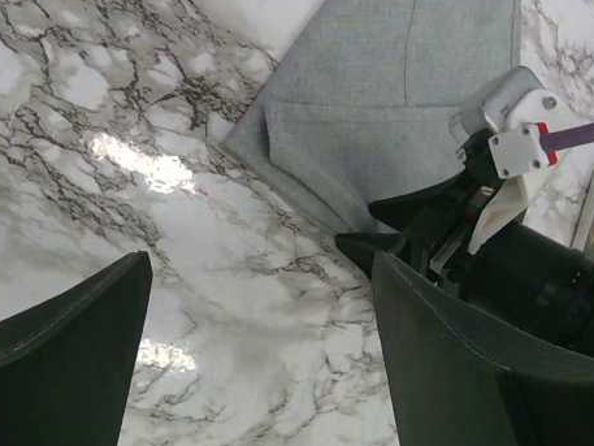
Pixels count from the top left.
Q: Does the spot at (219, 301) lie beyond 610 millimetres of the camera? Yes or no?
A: no
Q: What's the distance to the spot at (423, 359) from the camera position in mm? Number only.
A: 103
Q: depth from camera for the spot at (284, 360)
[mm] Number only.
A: 367
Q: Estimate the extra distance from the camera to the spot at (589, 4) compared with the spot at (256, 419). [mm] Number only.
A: 190
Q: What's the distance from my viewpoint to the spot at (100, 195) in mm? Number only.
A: 268
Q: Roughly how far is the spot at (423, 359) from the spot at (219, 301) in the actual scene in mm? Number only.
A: 235
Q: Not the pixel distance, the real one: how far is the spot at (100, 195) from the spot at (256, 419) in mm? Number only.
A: 194
